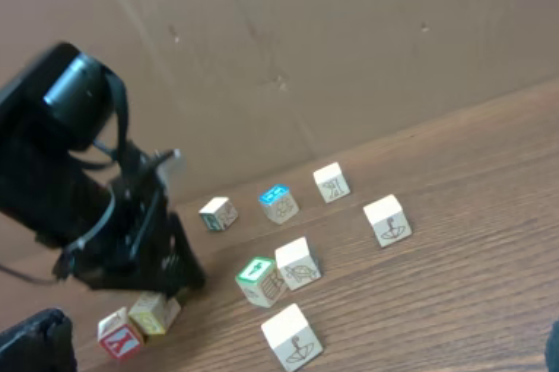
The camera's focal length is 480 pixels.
Prompt: How wide is the pale block at (x=292, y=340), so I know how far to open the claw?
A) 0.031 metres B) 0.050 metres C) 0.081 metres D) 0.132 metres
Response: A

Prompt: Checking: how far is the pale block at (x=292, y=340) from my camera right now?
A) 0.331 metres B) 0.232 metres C) 0.163 metres
Response: A

